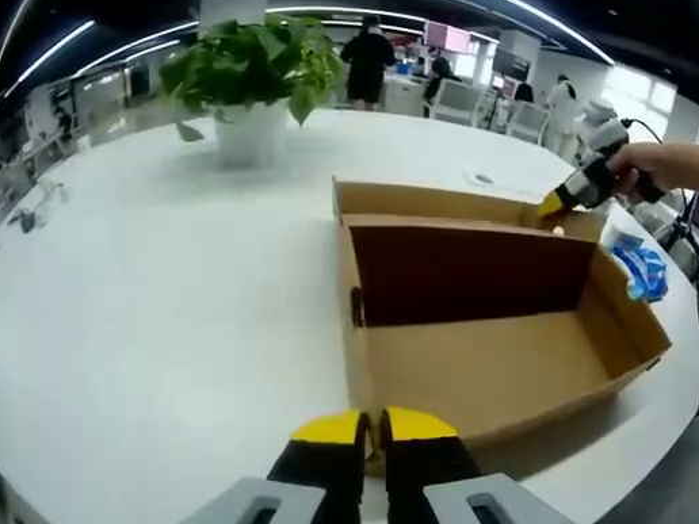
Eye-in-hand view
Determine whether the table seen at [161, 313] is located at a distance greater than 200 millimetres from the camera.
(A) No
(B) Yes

(B) Yes

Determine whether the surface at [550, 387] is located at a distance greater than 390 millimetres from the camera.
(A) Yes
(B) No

(B) No

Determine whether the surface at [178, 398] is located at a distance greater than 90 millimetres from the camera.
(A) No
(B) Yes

(B) Yes

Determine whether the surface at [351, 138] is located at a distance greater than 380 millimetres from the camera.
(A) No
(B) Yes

(B) Yes

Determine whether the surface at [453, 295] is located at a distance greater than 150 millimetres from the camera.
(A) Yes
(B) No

(A) Yes

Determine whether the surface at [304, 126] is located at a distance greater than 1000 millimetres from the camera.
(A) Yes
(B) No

(B) No

